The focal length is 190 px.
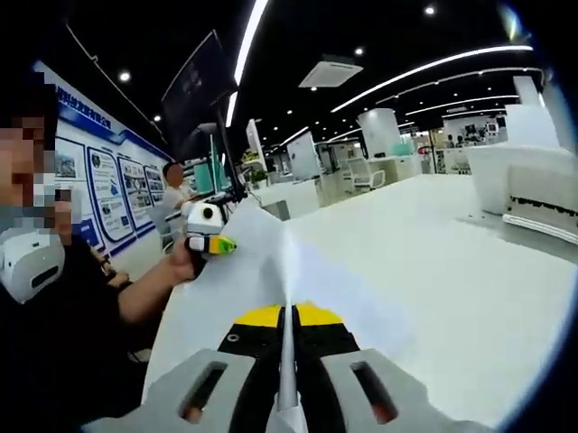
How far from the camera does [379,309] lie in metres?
0.17

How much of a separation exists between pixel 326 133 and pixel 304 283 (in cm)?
540.6

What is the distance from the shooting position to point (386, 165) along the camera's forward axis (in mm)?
3207

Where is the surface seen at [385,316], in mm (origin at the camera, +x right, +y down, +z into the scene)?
(102, 102, 162)

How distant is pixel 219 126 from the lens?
0.80 meters

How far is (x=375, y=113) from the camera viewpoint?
4.60 meters

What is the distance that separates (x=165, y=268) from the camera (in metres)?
0.34

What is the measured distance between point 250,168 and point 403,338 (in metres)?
3.57

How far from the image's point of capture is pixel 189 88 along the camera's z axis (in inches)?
25.63

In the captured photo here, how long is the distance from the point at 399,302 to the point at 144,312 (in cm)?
48.7

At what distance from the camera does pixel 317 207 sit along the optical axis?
7.056ft

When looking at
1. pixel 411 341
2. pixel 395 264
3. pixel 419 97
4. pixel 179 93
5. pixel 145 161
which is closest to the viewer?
pixel 411 341

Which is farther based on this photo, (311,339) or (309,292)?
(309,292)

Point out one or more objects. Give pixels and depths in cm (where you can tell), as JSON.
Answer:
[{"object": "papers", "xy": [272, 258]}, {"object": "wall posters", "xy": [127, 194], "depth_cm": 194.9}, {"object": "printer", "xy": [535, 199]}]

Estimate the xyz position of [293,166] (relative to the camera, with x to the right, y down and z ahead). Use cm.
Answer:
(9.7, -87.6, 306.1)

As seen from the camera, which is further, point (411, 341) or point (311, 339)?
point (411, 341)

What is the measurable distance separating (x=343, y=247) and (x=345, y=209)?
0.873 ft

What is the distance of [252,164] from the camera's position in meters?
3.39
